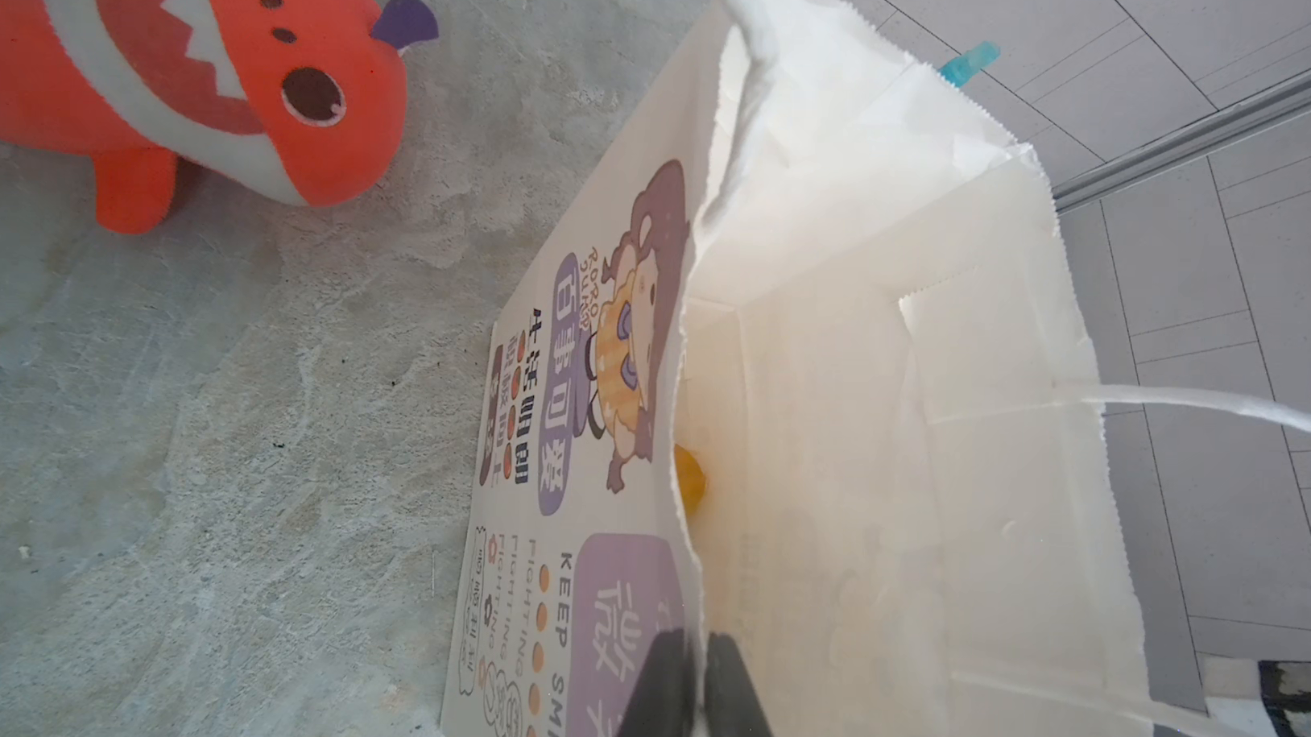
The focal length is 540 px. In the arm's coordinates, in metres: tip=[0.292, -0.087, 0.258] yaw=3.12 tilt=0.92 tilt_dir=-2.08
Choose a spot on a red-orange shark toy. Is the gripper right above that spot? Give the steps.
Red-orange shark toy: pixel (191, 36)
Going straight down, the gripper lands at: (599, 623)
Offset right in the picture: about -0.133 m
Offset up in the picture: about 0.195 m
Picture right, in the arm's axes = (cos(yaw), sin(yaw)) = (cos(3.12), sin(3.12)) = (-1.000, 0.022)
Picture up, in the arm's axes = (-sin(yaw), cos(yaw)) = (-0.022, -1.000)
Move = offset right * picture right + offset up * picture up = -0.133 * (-1.000, 0.022) + 0.195 * (-0.022, -1.000) = (0.129, -0.198) m
Target = tip + move = (0.292, -0.087) + (0.129, -0.198) = (0.421, -0.285) m
Distance to move = sqrt(0.129^2 + (-0.198)^2) = 0.236 m
Lined up (within 0.02 m)? 0.236 >= 0.02, so no
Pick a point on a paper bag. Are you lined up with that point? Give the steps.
Paper bag: pixel (910, 543)
Going straight down, the gripper lands at: (599, 623)
Offset right in the picture: about 0.124 m
Offset up in the picture: about 0.014 m
Picture right, in the arm's axes = (cos(yaw), sin(yaw)) = (cos(3.12), sin(3.12)) = (-1.000, 0.022)
Picture up, in the arm's axes = (-sin(yaw), cos(yaw)) = (-0.022, -1.000)
Move = offset right * picture right + offset up * picture up = 0.124 * (-1.000, 0.022) + 0.014 * (-0.022, -1.000) = (-0.124, -0.011) m
Target = tip + move = (0.292, -0.087) + (-0.124, -0.011) = (0.168, -0.098) m
Distance to move = sqrt((-0.124)^2 + (-0.011)^2) = 0.124 m
Lined up (within 0.02 m)? 0.124 >= 0.02, so no
